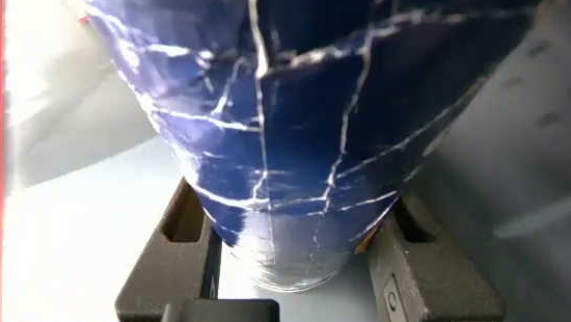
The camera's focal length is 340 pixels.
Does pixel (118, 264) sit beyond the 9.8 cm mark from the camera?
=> yes
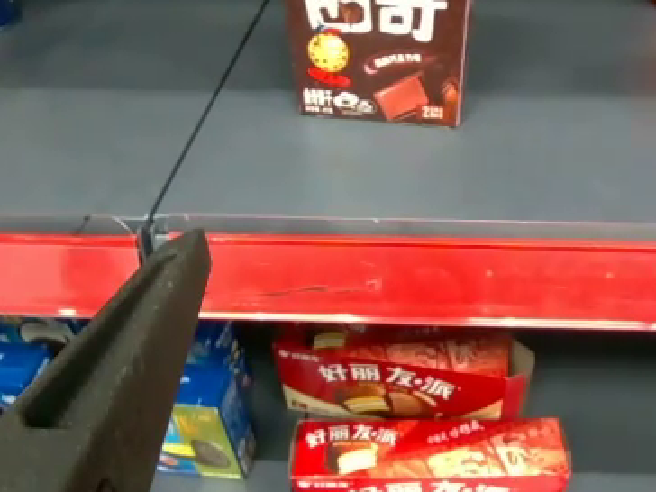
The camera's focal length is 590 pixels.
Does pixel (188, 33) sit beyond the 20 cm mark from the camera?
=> yes
